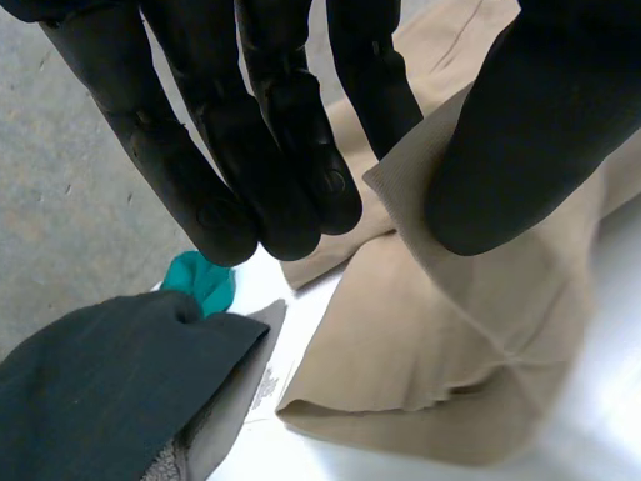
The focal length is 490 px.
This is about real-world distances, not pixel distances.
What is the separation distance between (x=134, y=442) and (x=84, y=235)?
42.0cm

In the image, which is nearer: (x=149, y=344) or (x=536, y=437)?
(x=536, y=437)

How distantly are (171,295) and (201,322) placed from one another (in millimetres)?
52

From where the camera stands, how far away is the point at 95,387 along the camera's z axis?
30.3 centimetres

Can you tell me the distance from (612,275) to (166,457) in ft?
0.78

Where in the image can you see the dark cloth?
(55, 425)

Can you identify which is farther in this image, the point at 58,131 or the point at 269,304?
the point at 58,131

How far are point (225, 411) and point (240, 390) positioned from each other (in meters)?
0.02

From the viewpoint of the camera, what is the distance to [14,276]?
61.0cm

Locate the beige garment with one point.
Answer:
(445, 349)

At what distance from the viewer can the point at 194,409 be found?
0.892 ft

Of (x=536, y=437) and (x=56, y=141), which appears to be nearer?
(x=536, y=437)

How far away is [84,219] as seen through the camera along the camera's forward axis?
0.61 metres

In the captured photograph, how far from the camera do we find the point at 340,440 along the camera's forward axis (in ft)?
0.77

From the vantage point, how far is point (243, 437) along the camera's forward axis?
0.28m

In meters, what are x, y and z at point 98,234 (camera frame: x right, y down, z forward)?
(-0.274, -0.007, 0.619)

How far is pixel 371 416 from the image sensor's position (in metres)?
0.23

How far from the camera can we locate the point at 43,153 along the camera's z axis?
0.56m

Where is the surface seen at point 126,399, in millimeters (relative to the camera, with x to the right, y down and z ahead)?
(-112, 92, 284)
